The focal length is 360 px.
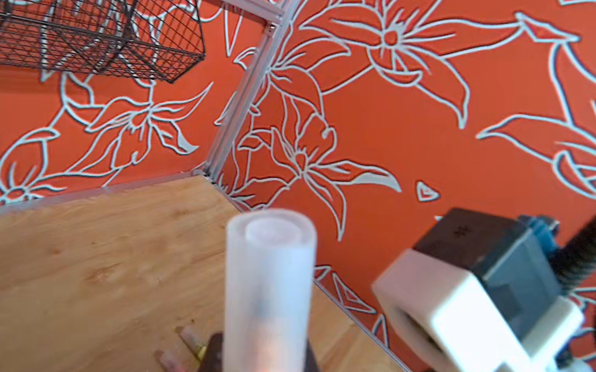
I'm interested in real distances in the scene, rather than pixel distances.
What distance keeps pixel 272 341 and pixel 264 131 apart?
805mm

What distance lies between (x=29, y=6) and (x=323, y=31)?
54.4 centimetres

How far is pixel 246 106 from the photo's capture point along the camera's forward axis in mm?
860

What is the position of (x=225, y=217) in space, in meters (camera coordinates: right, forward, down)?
(-0.160, 0.765, 0.059)

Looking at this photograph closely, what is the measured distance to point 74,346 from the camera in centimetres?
40.3

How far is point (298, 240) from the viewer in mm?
65

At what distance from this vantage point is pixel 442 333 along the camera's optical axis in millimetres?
114

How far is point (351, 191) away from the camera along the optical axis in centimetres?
78.4

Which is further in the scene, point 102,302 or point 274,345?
point 102,302

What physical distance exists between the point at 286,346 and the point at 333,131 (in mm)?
728

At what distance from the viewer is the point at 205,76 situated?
2.336ft

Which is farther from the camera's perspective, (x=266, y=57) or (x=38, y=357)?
(x=266, y=57)

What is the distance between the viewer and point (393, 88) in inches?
28.03

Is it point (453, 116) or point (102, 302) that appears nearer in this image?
point (102, 302)

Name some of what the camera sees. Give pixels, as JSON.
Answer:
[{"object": "clear pen cap", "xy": [269, 292]}]

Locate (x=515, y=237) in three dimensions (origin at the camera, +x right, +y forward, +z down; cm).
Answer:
(6.4, 12.1, 1.4)

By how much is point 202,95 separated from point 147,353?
1.572ft

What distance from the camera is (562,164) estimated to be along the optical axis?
626 mm
